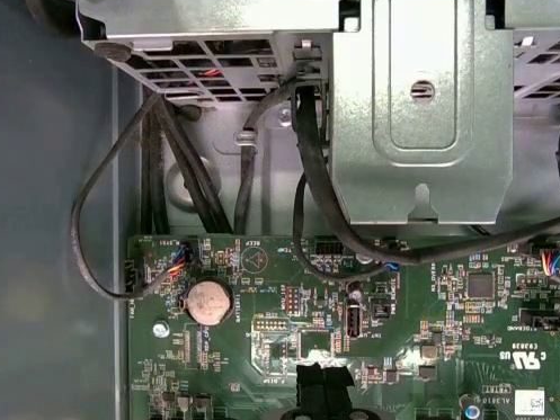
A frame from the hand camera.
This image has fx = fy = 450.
Q1. Find the depth of point (437, 363).
A1. Looks like 19.8 cm.

Q2. Determine whether point (144, 159) is located at a distance greater than 50 cm from the camera.
A2. No

Q3. For my depth test, please say which of point (434, 289) and point (464, 86) is the farther object.
A3. Point (434, 289) is further away.

Q4. Estimate how far from the lens point (157, 278) is.
A4. It's 19.3 cm away.

Q5. How far from the camera would you say point (545, 11) is?
A5. Looks like 11.7 cm.

